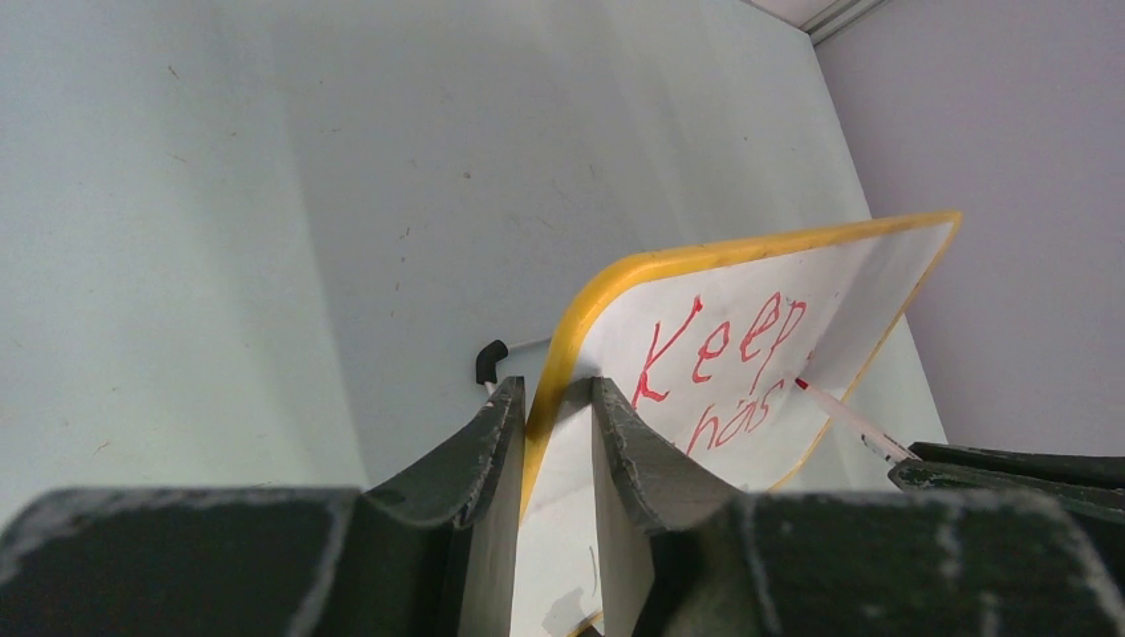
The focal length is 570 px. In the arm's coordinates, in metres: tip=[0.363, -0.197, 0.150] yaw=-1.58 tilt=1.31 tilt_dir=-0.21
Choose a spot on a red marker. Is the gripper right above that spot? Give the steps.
Red marker: at (880, 443)
Going straight down, the gripper lands at: (560, 392)
Gap right in the image ≈ 0.183 m
Gap up in the image ≈ 0.005 m (as if seen from straight overhead; perspective puts the point's pixel below the landing spot)
Image right, in the arm's axes = (cos(yaw), sin(yaw)) = (cos(-1.58), sin(-1.58)) = (-0.009, -1.000)
Image up, in the arm's axes = (-sin(yaw), cos(yaw)) = (1.000, -0.009)
Move = gap right * image right + gap up * image up = 0.183 * (-0.009, -1.000) + 0.005 * (1.000, -0.009) = (0.003, -0.183) m
Goal = tip + move = (0.363, -0.197) + (0.003, -0.183) = (0.366, -0.380) m
Distance to move = sqrt(0.003^2 + (-0.183)^2) = 0.183 m
Lined up (within 0.02 m)? 0.183 >= 0.02, so no
